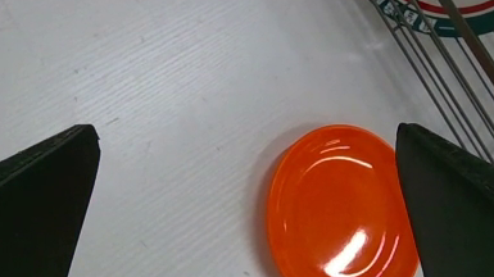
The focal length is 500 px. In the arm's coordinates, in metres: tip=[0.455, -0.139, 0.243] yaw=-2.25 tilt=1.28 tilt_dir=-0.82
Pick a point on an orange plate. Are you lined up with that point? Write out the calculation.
Orange plate: at (343, 246)
Spot straight below the gripper: (116, 209)
Error right in the image: about 0.181 m
Error up in the image: about -0.022 m
Image right, in the arm's axes = (cos(yaw), sin(yaw)) = (cos(-2.25), sin(-2.25)) = (-0.628, -0.778)
Image up, in the arm's axes = (-sin(yaw), cos(yaw)) = (0.778, -0.628)
Move = error right * image right + error up * image up = 0.181 * (-0.628, -0.778) + (-0.022) * (0.778, -0.628) = (-0.131, -0.127) m
Target = tip + move = (0.455, -0.139) + (-0.131, -0.127) = (0.324, -0.266) m
Distance to move = sqrt((-0.131)^2 + (-0.127)^2) = 0.182 m
Lined up (within 0.02 m)? 0.182 >= 0.02, so no
